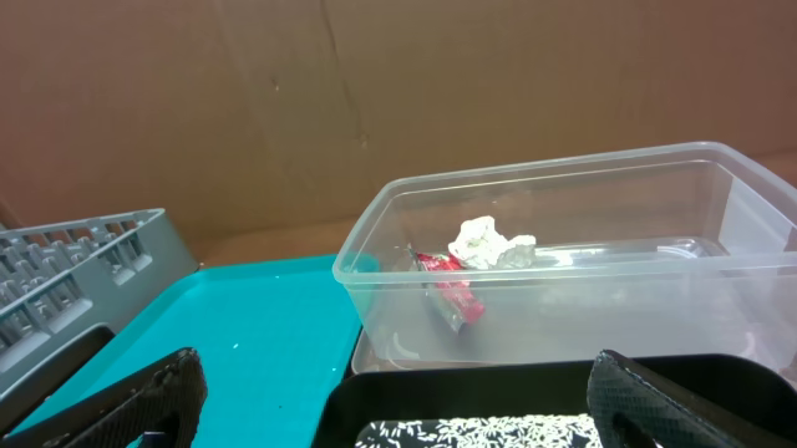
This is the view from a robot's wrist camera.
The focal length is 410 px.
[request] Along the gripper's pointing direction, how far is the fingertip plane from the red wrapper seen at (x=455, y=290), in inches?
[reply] 6.4 in along the approach axis.
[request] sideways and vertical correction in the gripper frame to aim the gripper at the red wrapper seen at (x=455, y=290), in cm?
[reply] Shift 4.1 cm right and 8.8 cm down.
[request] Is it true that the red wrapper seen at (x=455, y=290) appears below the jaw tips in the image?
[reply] No.
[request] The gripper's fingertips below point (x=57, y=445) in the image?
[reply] No.
